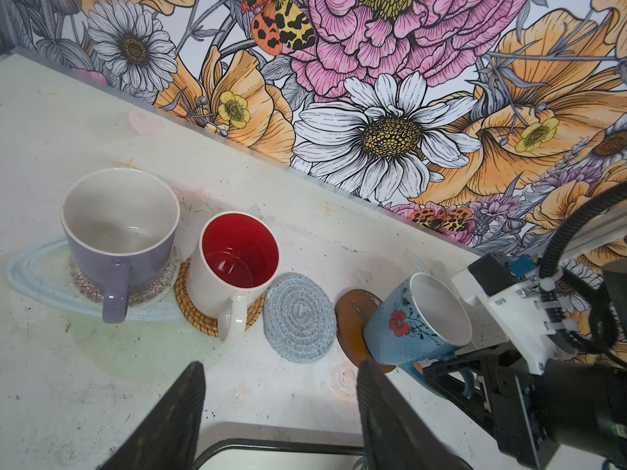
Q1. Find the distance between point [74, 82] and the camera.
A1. Close to 35.4 cm.

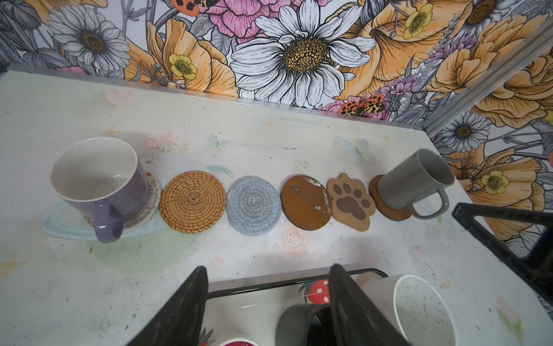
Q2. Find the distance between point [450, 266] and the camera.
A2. Close to 41.6 cm.

